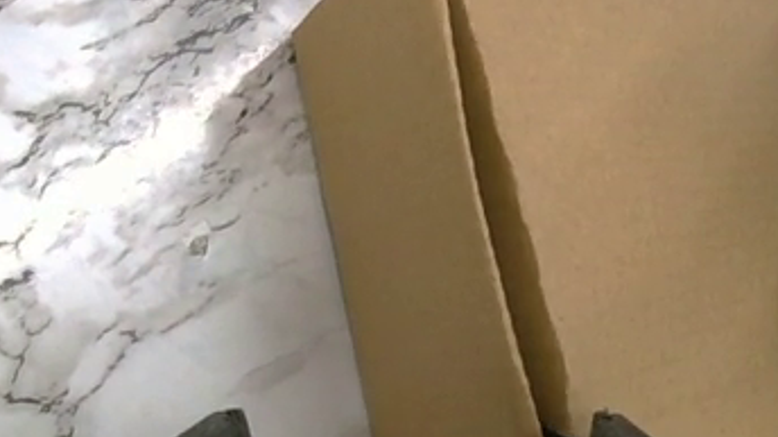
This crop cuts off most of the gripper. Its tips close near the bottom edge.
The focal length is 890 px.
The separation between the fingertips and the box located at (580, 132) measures 6.6cm.
